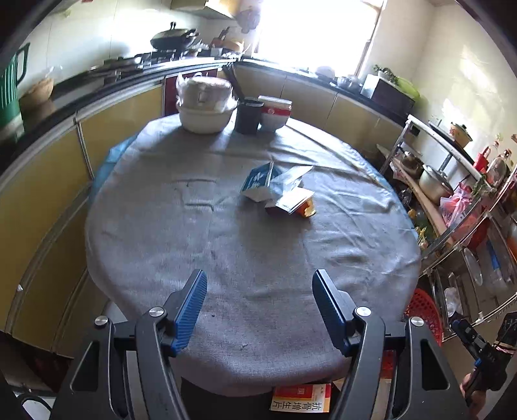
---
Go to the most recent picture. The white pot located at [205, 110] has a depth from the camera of 45.8 centimeters.
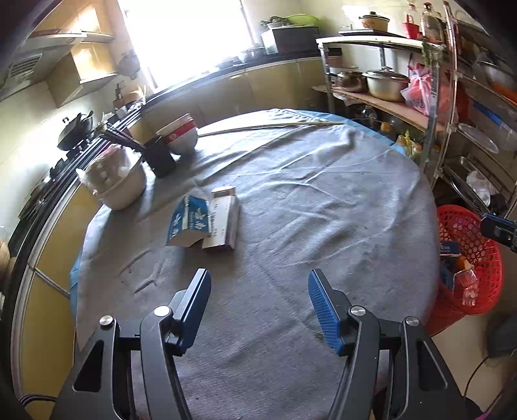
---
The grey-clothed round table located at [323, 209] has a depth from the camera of 29.0 centimeters.
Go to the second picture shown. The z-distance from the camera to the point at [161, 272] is 28.7 centimeters.
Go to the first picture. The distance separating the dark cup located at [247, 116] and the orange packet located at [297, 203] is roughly 35.8 centimeters.
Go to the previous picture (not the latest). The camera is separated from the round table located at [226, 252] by 29.5 centimeters.
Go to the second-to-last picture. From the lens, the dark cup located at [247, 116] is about 53.8 centimeters away.
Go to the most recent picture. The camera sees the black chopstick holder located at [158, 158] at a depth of 47.5 centimeters.
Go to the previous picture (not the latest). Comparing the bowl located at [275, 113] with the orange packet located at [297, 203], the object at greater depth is the bowl.
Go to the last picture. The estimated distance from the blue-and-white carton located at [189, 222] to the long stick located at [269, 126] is 41.2 centimeters.
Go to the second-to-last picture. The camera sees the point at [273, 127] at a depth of 61.0 centimeters.
